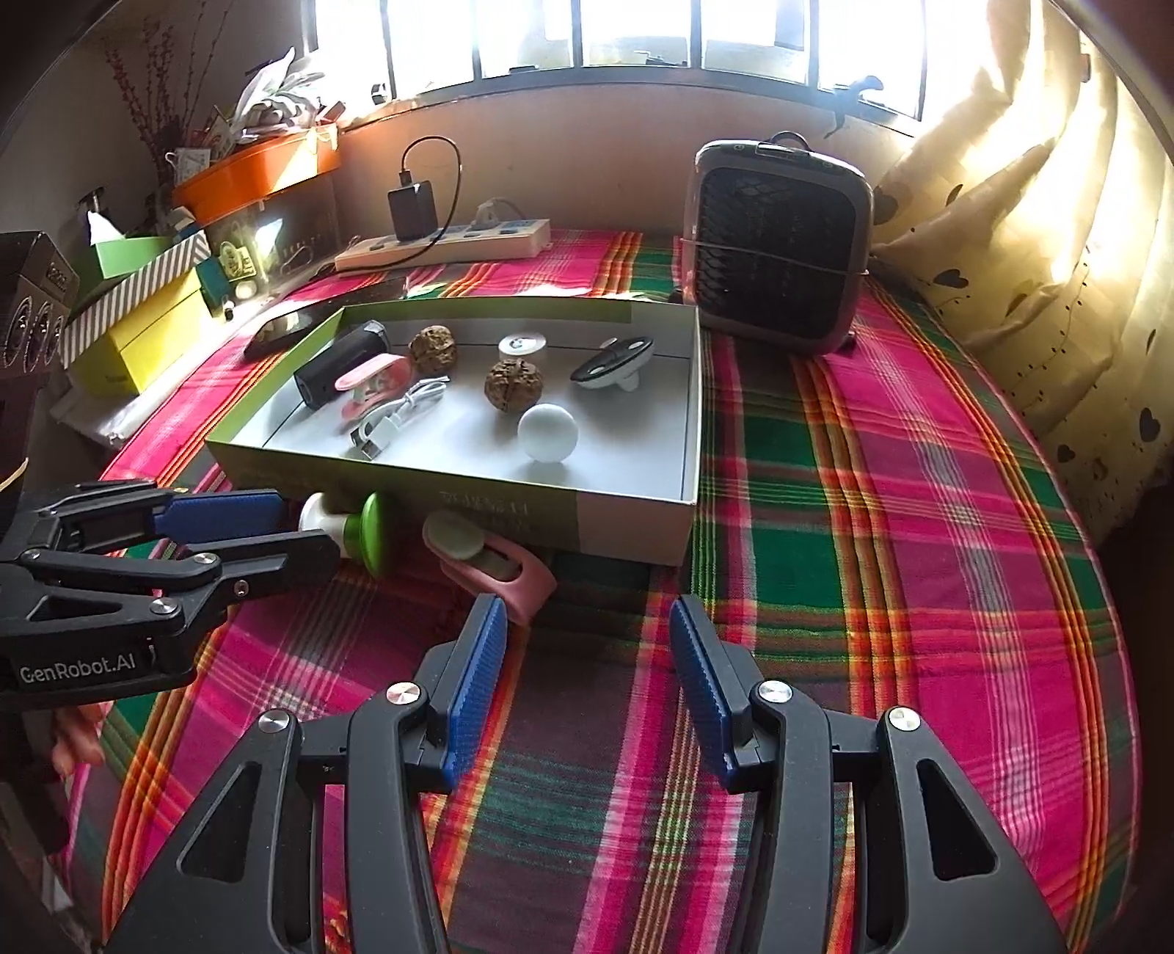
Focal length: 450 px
need width of the walnut @ (x=511, y=382)
Answer: Approx. 2.8 centimeters.
Depth-wise, which is further back, the pink clip @ (x=478, y=561) or the walnut @ (x=511, y=382)?
Answer: The walnut.
